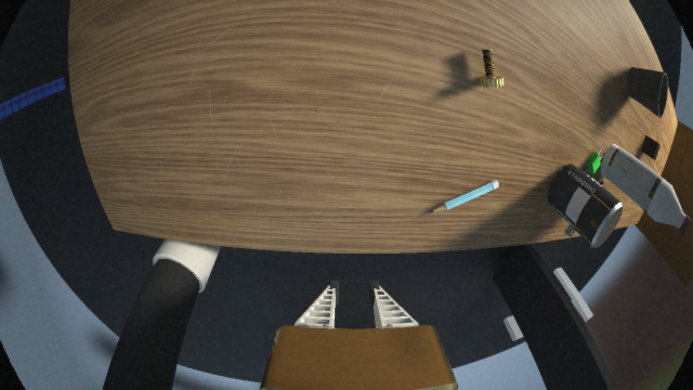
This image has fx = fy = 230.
Query: Going by the picture from the wrist, should the gripper shift up or shift down to point at the bolt @ x=491, y=77?
Result: up
Query: If we only count the gripper's forward direction, how far is the bolt @ x=491, y=77 from the fingertips?
Result: around 1.3 in
Query: Relative to the fingertips, is the pencil or the can nearer?
Result: the pencil
Query: Looking at this frame, should the TCP go left to align with the bolt @ x=491, y=77?
Result: no
Query: Tell me how far into the scene the point at x=378, y=215 sits, measured from the camera.
Result: around 9.8 in
Query: For a straight-on approach to the charger, what lateral and vertical repositioning does the gripper need first?
Result: 15.3 in to the right; 4.2 in up
